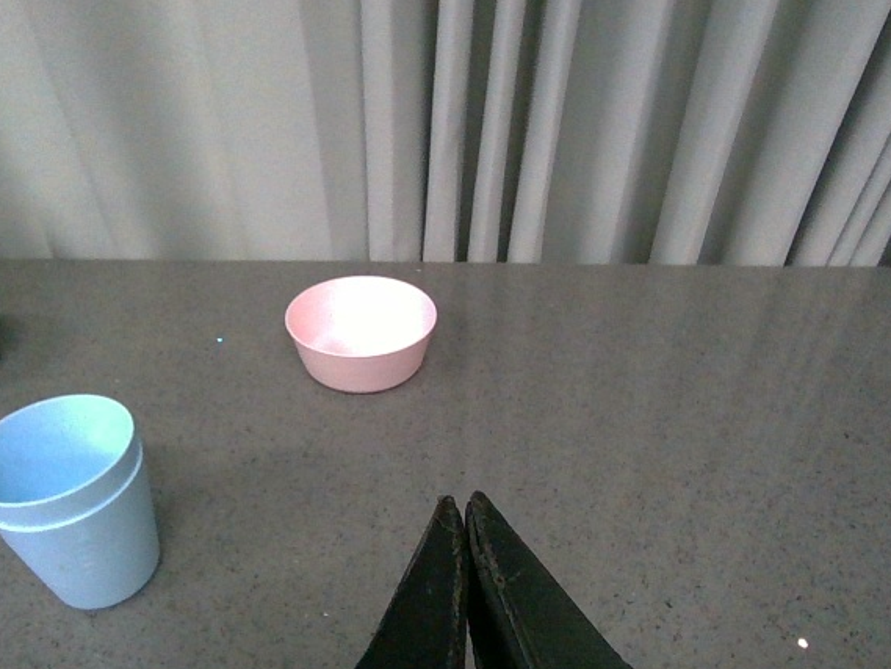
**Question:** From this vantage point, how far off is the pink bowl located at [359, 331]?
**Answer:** 549 millimetres

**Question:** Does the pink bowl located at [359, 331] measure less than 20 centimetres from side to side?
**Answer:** yes

